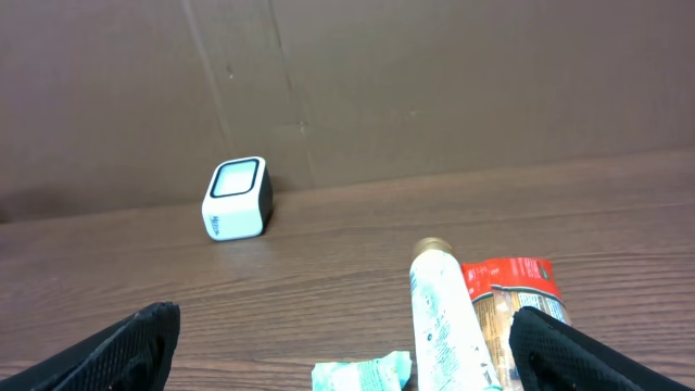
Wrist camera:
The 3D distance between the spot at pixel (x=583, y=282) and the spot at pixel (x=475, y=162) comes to 300 mm.
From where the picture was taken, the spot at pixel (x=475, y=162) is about 596 mm away.
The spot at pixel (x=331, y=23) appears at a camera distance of 537 mm.
